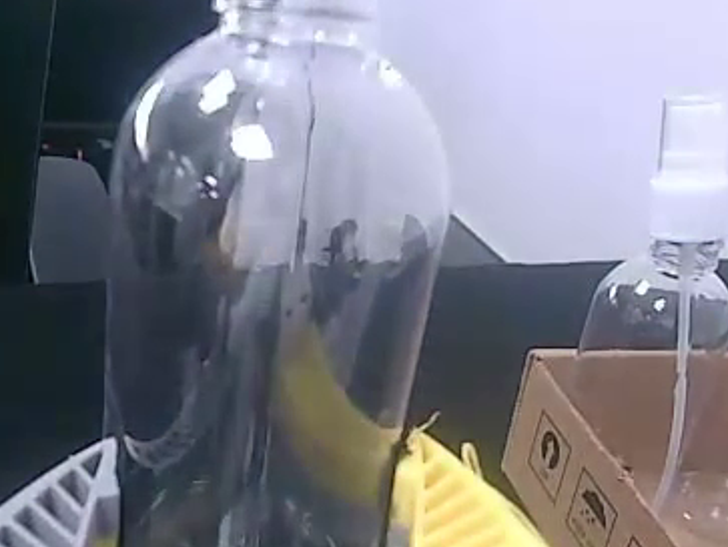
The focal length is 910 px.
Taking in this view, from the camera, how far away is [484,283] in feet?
1.794

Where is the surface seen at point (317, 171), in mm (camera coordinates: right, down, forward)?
(-5, -12, 105)

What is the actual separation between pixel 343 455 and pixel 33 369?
1.096 ft

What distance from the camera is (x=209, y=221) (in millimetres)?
104

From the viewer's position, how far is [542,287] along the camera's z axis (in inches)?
21.70

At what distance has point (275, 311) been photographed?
10.8 centimetres

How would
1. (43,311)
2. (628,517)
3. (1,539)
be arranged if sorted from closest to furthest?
(1,539) → (628,517) → (43,311)

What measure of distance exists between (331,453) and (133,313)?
0.102ft

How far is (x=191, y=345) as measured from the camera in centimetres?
10.9

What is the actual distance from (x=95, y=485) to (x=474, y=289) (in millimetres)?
437

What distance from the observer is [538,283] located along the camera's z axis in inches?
21.80

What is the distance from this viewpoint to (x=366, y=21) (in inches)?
4.30

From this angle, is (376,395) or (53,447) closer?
(376,395)

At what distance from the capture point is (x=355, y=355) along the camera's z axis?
0.370 ft

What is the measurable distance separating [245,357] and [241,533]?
2.5 centimetres

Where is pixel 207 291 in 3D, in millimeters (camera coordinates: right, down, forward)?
(-18, 2, 107)

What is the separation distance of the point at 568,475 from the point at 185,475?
24.0cm

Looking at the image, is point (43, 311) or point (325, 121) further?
point (43, 311)

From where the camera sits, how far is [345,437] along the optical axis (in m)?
0.116

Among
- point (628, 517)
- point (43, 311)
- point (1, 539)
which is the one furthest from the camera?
point (43, 311)

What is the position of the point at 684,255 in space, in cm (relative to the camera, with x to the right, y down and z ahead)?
(10.3, -0.5, 31.0)

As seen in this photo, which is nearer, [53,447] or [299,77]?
[299,77]

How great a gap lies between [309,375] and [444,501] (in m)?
0.024
